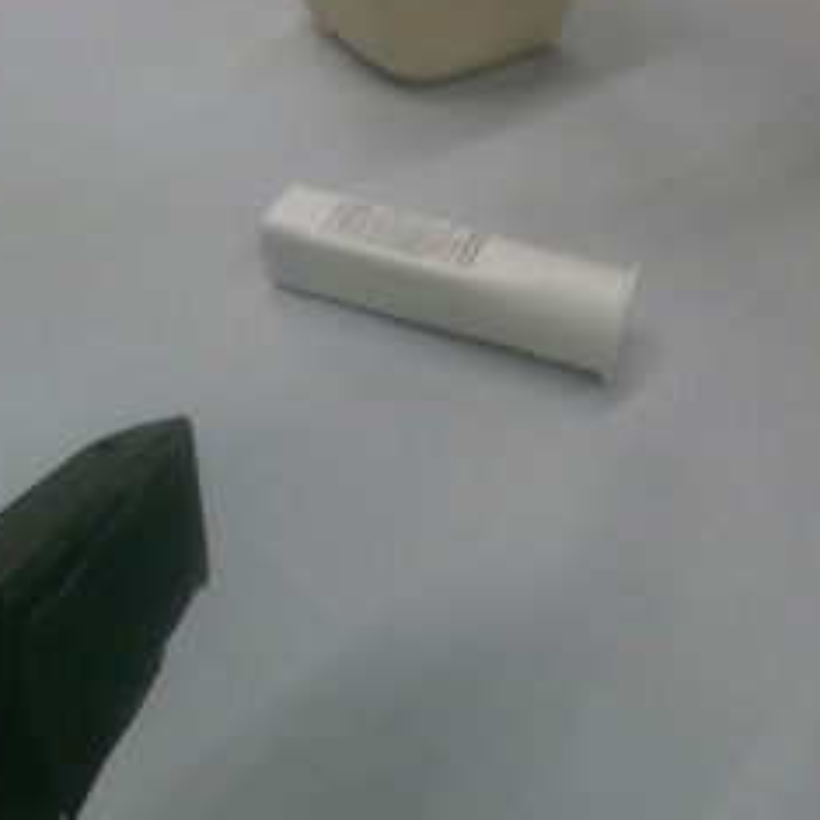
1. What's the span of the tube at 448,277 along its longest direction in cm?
8.9
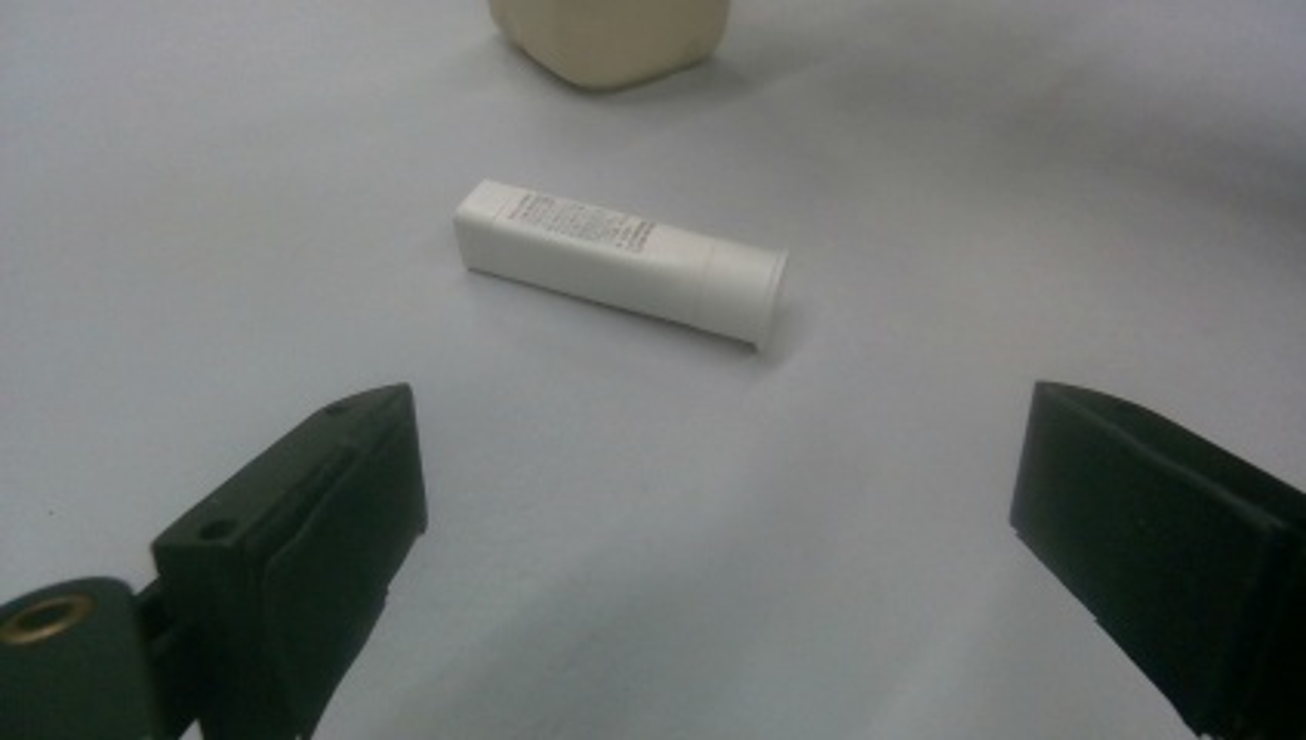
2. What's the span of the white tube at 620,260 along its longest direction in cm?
8.9
